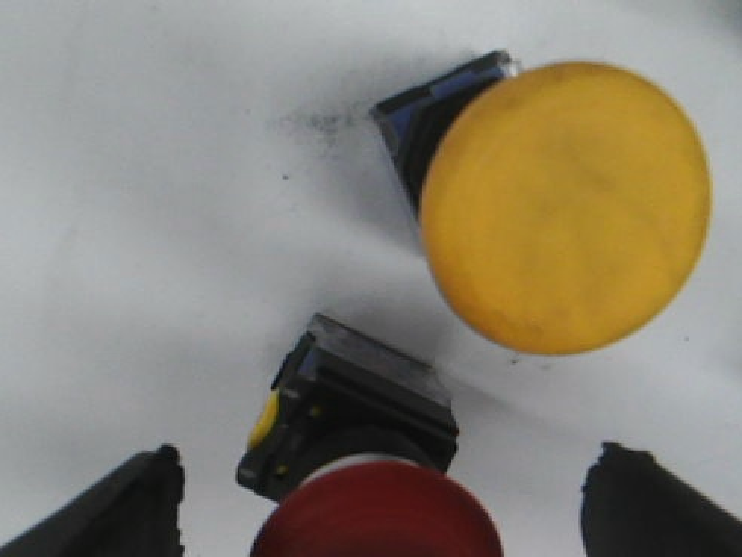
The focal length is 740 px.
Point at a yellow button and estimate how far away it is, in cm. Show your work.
Position in the image: (565, 203)
Edges: (428, 254), (706, 161)
Apparent span = sqrt((706 - 428)^2 + (254 - 161)^2) = 293 px
True span: about 3.7 cm
Distance from the camera = focal length * true span / apparent span = 740 * 3.7 / 293 = 9.3 cm
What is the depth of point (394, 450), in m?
0.132
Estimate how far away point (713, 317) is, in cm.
18.4
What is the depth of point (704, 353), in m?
0.187
